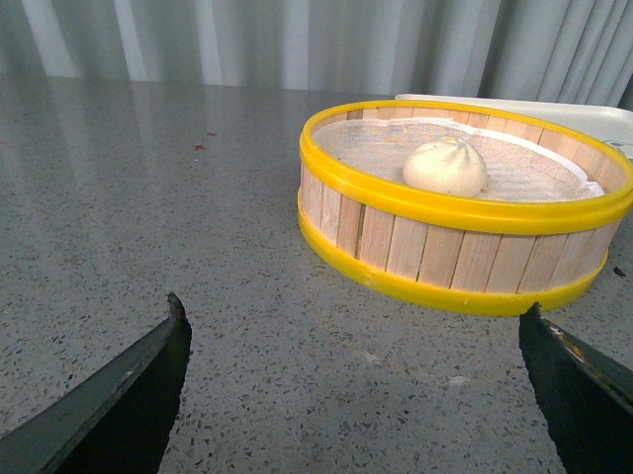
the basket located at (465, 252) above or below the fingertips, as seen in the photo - Above.
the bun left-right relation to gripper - Right.
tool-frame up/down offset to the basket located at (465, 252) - 34mm down.
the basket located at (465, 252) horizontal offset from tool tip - 67mm right.
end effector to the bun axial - 176mm.
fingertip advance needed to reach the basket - 92mm.
